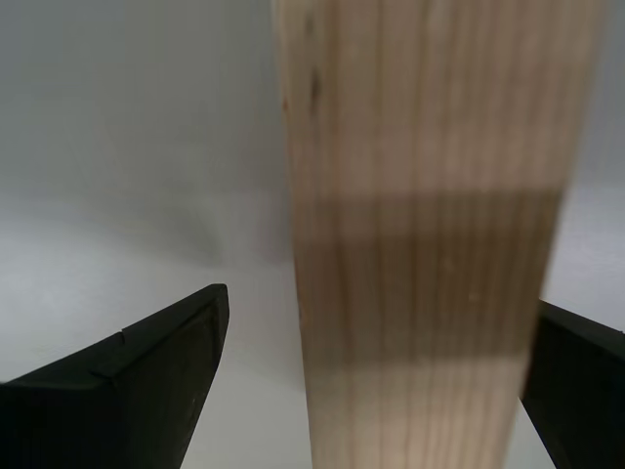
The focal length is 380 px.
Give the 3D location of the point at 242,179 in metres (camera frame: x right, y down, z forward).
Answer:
(-0.022, -0.017, 0.111)

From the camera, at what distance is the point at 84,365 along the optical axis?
0.199ft

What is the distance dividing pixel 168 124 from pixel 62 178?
1.45 inches

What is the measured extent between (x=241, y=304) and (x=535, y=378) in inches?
3.42

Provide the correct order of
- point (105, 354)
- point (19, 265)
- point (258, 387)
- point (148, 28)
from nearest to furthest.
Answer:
1. point (105, 354)
2. point (148, 28)
3. point (19, 265)
4. point (258, 387)

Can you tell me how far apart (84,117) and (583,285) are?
0.529ft

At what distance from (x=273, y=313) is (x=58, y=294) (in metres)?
0.072

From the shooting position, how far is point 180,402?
7.8 centimetres

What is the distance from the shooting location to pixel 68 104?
102 millimetres

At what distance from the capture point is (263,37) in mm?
96

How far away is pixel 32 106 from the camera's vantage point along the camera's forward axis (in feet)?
0.337

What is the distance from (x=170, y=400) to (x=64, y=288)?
0.077m

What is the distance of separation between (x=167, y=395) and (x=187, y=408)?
11 millimetres

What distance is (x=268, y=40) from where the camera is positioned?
0.315ft

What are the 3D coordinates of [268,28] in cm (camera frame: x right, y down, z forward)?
(-1.3, -5.3, 9.5)

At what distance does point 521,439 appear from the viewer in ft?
0.516

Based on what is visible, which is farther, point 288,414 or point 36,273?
point 288,414

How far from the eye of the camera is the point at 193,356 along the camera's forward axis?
0.274 feet

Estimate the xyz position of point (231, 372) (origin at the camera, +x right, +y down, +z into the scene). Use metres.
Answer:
(-0.032, 0.049, 0.142)

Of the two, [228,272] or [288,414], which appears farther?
[288,414]

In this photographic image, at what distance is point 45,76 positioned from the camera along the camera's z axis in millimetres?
99

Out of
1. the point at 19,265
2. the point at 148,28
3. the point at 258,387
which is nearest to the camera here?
the point at 148,28
